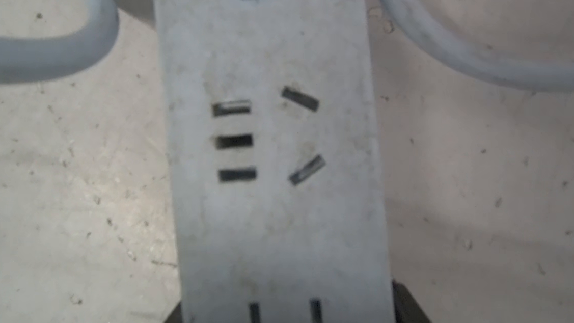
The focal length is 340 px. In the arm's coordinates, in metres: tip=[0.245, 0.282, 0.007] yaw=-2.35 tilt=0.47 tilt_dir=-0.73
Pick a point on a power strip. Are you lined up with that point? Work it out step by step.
Power strip: pixel (272, 176)
Going straight down, the gripper lands at: (300, 306)
Error right in the picture ~ -0.005 m
Error up in the picture ~ 0.037 m
Picture right, in the arm's axes = (cos(yaw), sin(yaw)) = (cos(-2.35), sin(-2.35)) = (-0.703, -0.711)
Picture up, in the arm's axes = (-sin(yaw), cos(yaw)) = (0.711, -0.703)
Move = error right * picture right + error up * picture up = -0.005 * (-0.703, -0.711) + 0.037 * (0.711, -0.703) = (0.030, -0.022) m
Target = tip + move = (0.245, 0.282) + (0.030, -0.022) = (0.275, 0.260) m
Distance to move = sqrt(0.030**2 + (-0.022)**2) = 0.037 m
Lined up (within 0.02 m)? 0.037 >= 0.02, so no
